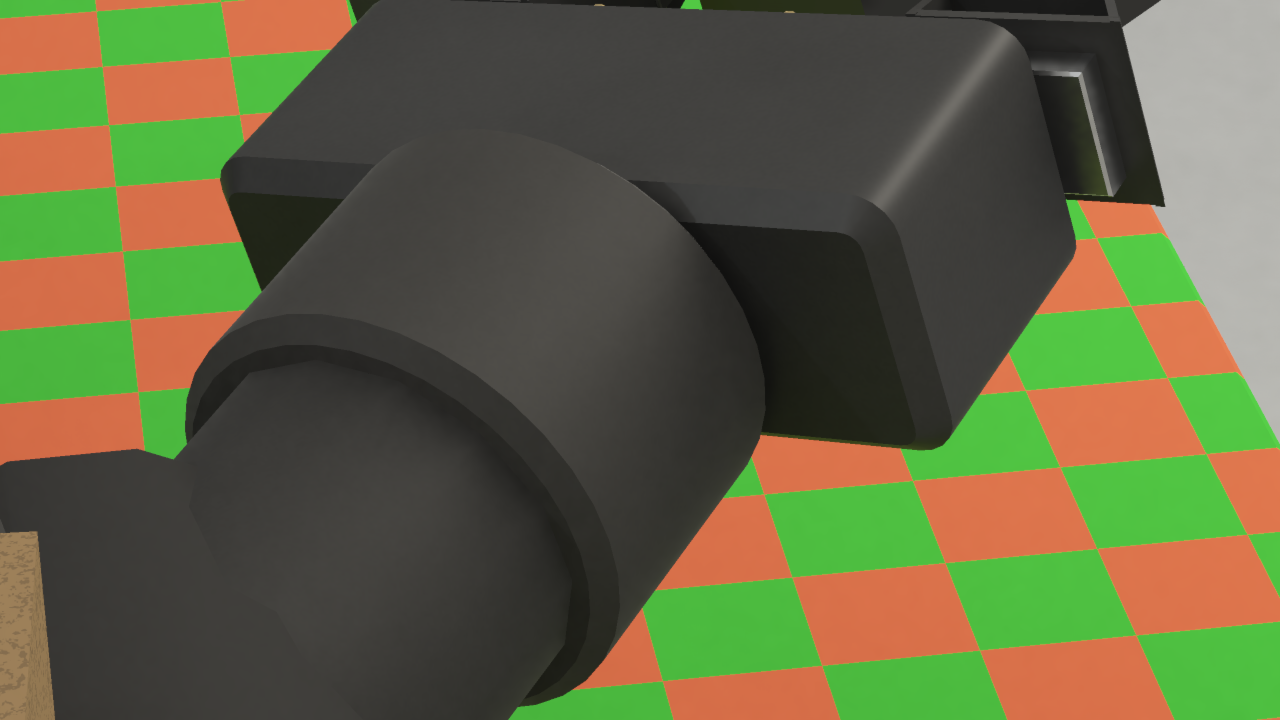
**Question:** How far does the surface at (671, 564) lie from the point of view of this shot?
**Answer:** 609 mm

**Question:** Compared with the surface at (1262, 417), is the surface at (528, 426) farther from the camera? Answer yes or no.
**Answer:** no

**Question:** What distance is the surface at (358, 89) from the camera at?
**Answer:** 657 mm

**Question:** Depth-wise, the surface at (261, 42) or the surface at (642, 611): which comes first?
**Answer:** the surface at (642, 611)

